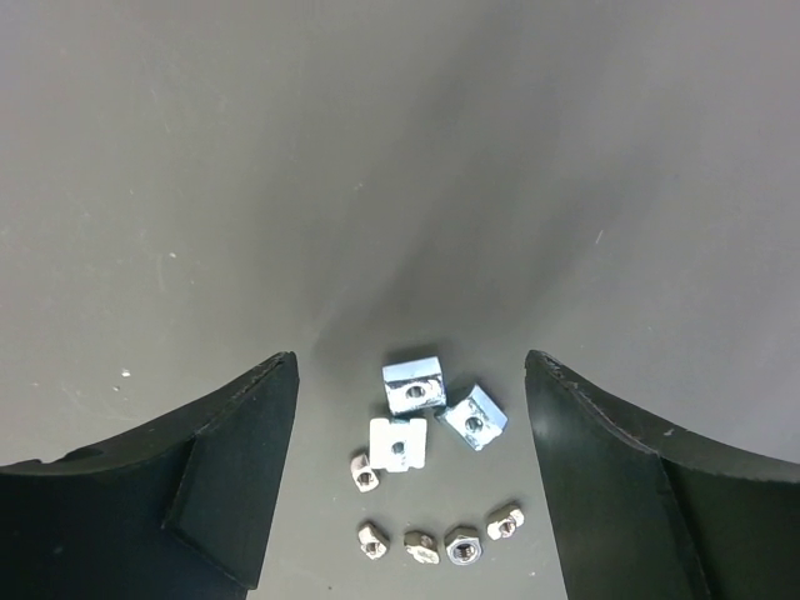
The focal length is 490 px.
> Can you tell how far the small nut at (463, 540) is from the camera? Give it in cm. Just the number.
18.6
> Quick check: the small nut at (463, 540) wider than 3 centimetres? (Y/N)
N
